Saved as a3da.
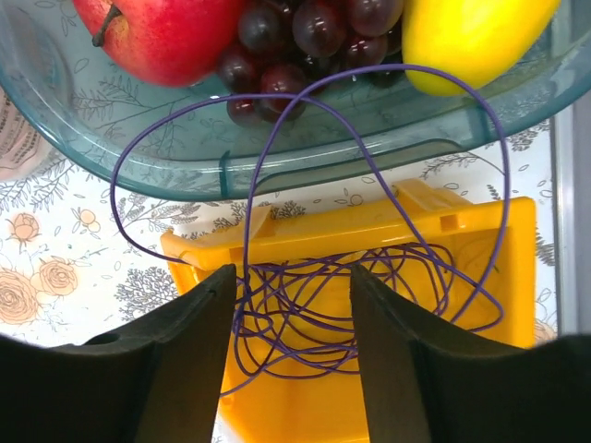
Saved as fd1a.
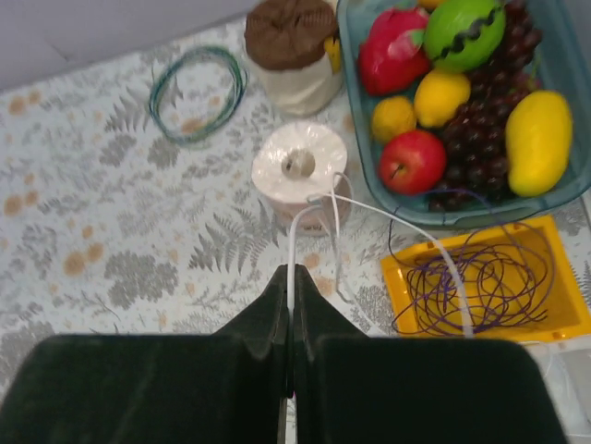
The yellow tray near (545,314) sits 38.6 cm from the camera.
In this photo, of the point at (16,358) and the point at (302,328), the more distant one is the point at (16,358).
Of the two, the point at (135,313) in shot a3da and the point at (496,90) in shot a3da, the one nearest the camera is the point at (496,90) in shot a3da.
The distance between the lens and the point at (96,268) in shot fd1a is 57.1 cm.
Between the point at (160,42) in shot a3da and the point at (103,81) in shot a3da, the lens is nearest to the point at (160,42) in shot a3da.
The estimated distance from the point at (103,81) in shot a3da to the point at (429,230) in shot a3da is 20.1 cm.
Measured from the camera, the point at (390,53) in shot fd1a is 44.4 cm away.
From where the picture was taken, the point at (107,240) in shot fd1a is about 57.8 cm away.
